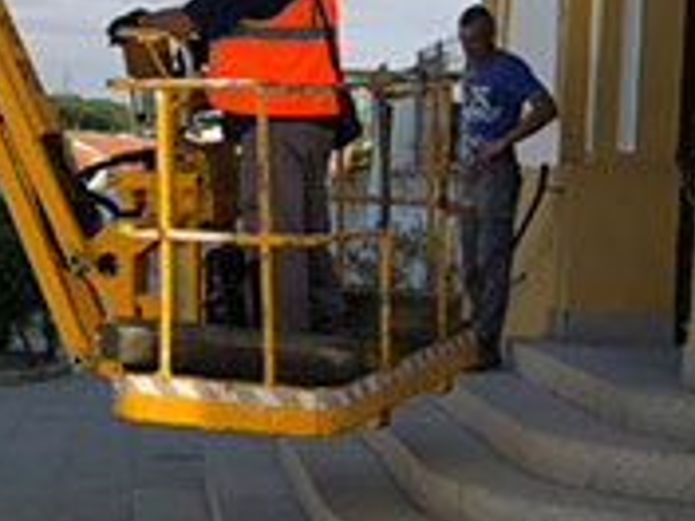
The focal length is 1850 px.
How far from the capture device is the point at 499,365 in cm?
882

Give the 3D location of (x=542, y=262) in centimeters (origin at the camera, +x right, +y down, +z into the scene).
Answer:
(97, 1, 972)

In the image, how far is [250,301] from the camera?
264 inches

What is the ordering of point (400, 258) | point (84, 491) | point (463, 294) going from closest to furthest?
point (463, 294) → point (84, 491) → point (400, 258)

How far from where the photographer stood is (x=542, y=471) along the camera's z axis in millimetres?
6652

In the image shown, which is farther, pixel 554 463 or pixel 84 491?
pixel 84 491

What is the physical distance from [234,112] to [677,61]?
3.41 metres

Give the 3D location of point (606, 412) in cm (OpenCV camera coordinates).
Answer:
(94, 56, 710)

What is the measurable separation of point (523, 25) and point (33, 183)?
14.7ft

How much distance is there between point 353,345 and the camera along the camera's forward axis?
611 centimetres

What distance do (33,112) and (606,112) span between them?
3375 millimetres

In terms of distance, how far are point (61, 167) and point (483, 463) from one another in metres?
1.93

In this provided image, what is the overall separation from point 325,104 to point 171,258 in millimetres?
775

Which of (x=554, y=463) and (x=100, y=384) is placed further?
(x=100, y=384)

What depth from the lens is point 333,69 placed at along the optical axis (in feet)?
21.3

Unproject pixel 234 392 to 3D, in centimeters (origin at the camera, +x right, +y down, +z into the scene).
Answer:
(-36, 42, 591)

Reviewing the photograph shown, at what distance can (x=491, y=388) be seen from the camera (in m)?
7.87

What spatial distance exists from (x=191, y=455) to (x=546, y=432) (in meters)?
4.60

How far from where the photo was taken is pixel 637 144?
9.23 meters

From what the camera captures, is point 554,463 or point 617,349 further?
point 617,349

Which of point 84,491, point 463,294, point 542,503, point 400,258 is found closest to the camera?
point 542,503

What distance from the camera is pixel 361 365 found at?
610cm

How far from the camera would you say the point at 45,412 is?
44.4 ft
